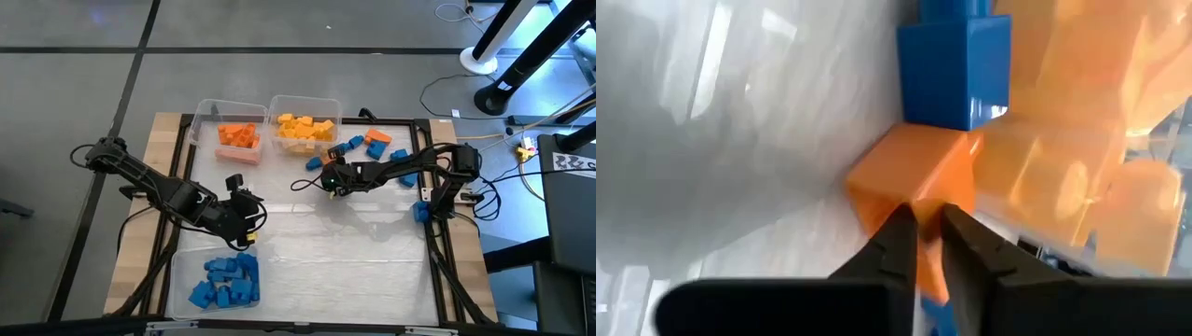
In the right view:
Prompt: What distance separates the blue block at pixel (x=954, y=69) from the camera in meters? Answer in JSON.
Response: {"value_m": 0.107}

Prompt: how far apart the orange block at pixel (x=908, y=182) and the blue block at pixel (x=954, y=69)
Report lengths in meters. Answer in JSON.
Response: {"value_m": 0.044}

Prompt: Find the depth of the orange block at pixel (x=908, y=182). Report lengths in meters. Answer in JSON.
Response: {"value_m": 0.099}

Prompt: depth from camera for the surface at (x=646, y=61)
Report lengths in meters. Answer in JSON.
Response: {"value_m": 0.064}

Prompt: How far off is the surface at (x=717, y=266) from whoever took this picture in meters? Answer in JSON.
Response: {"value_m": 0.085}

